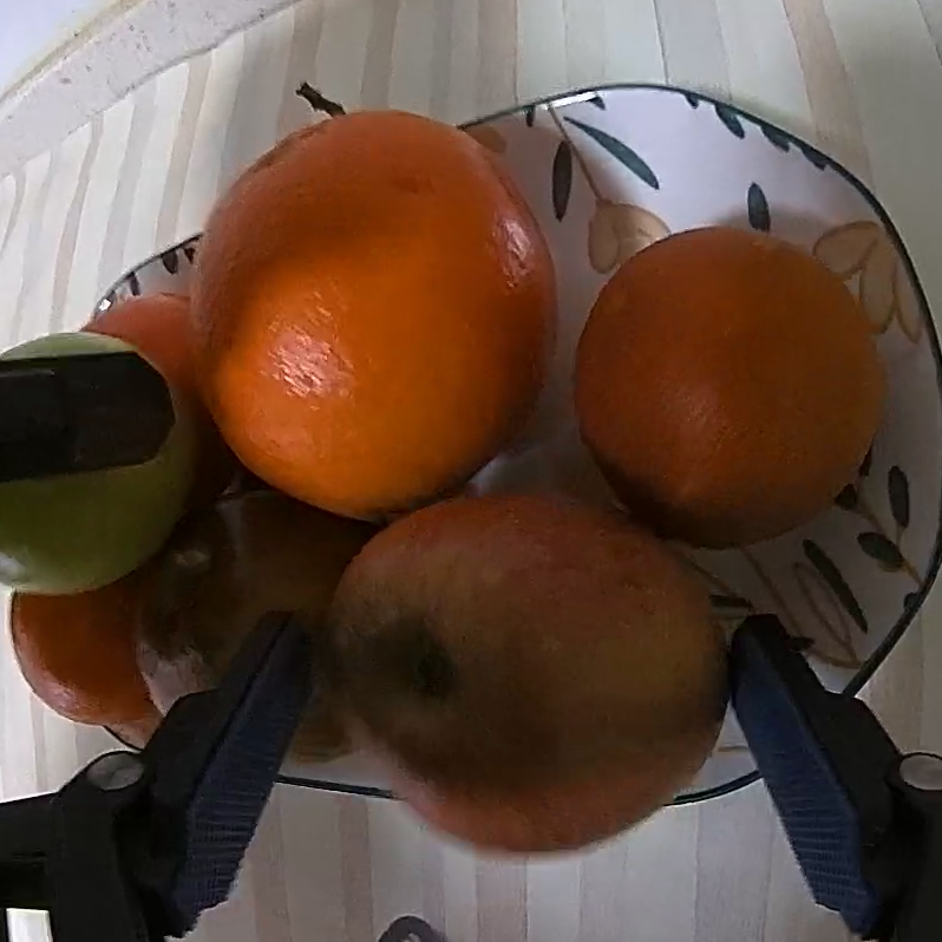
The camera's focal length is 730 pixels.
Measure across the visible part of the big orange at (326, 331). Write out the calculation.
Actual span ≈ 6.8 cm
Edge pixels: (202, 388), (542, 235)
Apparent span = √((542 - 202)² + (388 - 235)²) = 373 px
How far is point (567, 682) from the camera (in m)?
0.094
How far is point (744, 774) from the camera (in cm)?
12.1
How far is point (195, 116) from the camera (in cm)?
26.5
